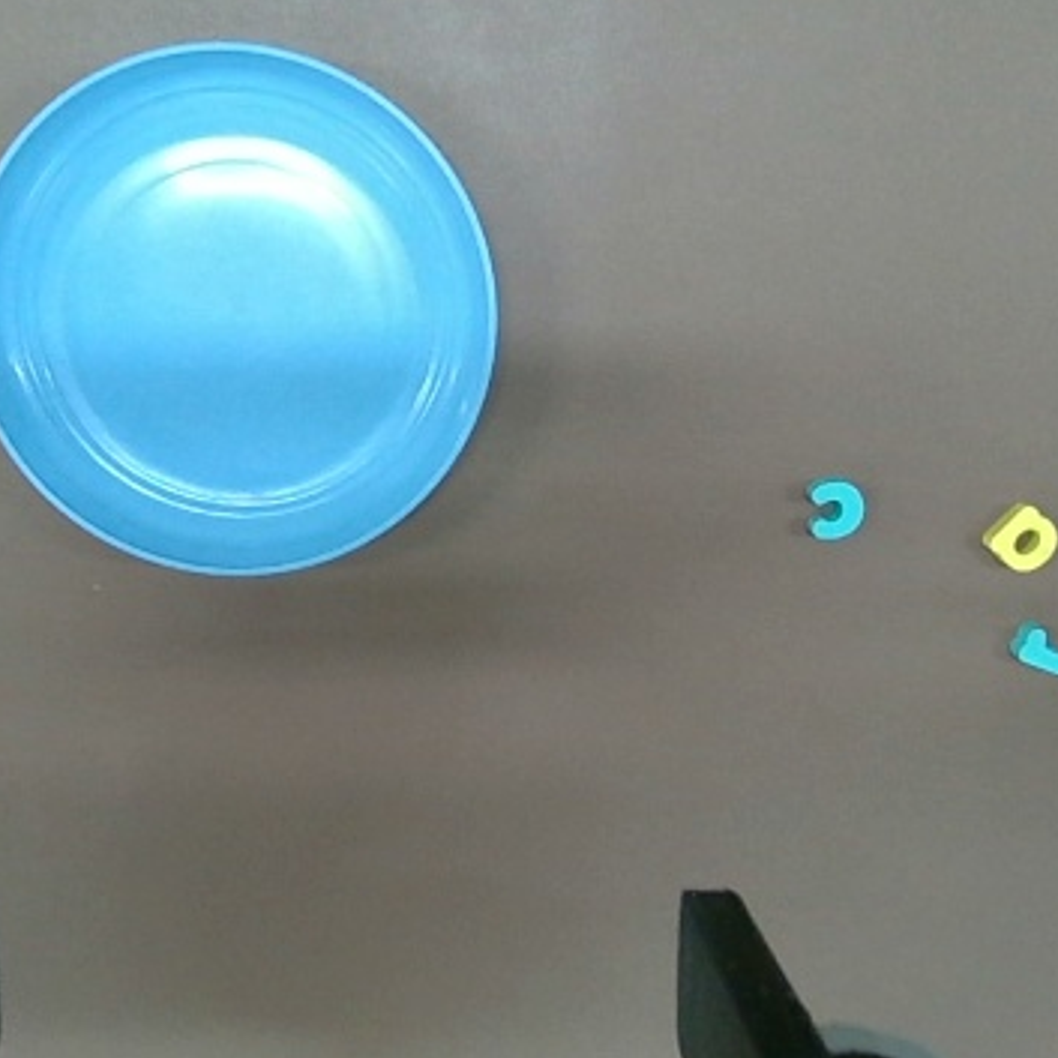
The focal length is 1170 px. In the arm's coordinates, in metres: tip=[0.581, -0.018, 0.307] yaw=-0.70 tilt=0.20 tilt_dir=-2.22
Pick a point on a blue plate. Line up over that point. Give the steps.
Blue plate: pixel (232, 310)
Going straight down, the gripper lands at: (379, 415)
Error right in the image: about -0.057 m
Error up in the image: about 0.042 m
Image right, in the arm's axes = (cos(yaw), sin(yaw)) = (cos(-0.70), sin(-0.70)) = (0.765, -0.644)
Image up, in the arm's axes = (-sin(yaw), cos(yaw)) = (0.644, 0.765)
Move = error right * image right + error up * image up = -0.057 * (0.765, -0.644) + 0.042 * (0.644, 0.765) = (-0.017, 0.069) m
Goal = tip + move = (0.581, -0.018) + (-0.017, 0.069) = (0.564, 0.051) m
Length of the move = sqrt((-0.017)^2 + 0.069^2) = 0.071 m
Lined up before moving (within 0.02 m)? 0.071 >= 0.02, so no
